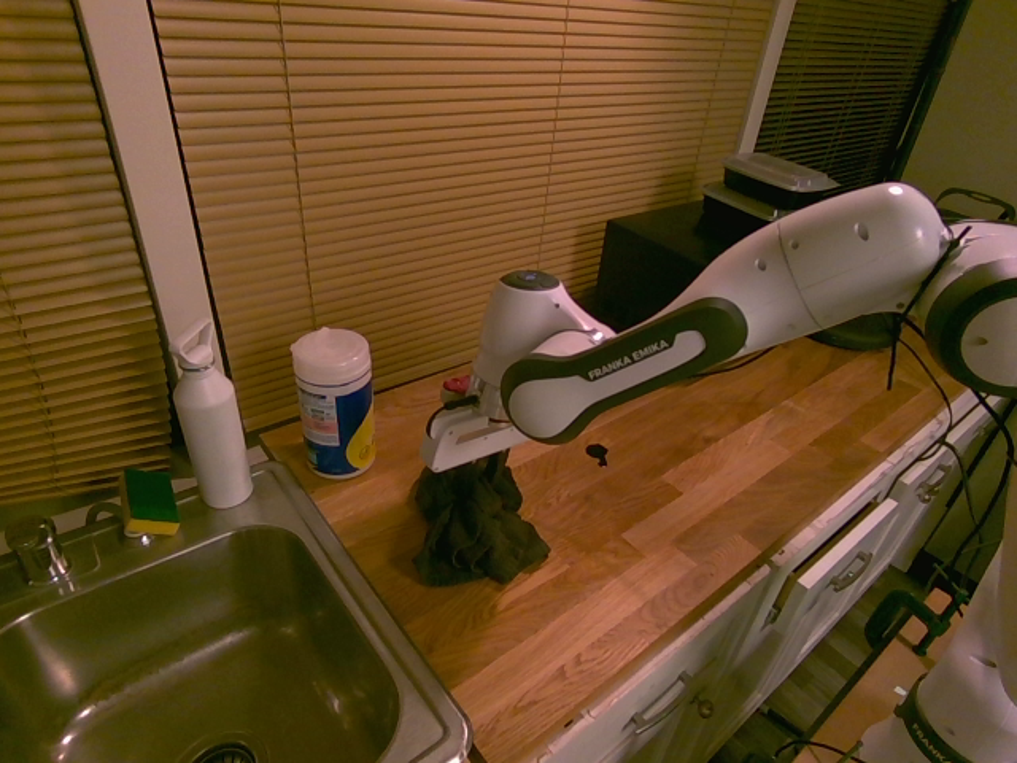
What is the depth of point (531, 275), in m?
0.733
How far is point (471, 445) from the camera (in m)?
0.809
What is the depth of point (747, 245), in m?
0.582
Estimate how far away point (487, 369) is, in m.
0.763
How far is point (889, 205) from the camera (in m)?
0.513
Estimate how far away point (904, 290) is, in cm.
54.1
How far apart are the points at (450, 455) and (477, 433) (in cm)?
4.5
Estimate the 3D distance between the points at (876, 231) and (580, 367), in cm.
27.2
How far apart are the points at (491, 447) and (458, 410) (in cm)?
8.9
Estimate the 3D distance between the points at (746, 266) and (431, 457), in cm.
42.8
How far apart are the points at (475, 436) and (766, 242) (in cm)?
41.0
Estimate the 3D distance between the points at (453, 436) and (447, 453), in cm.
2.7
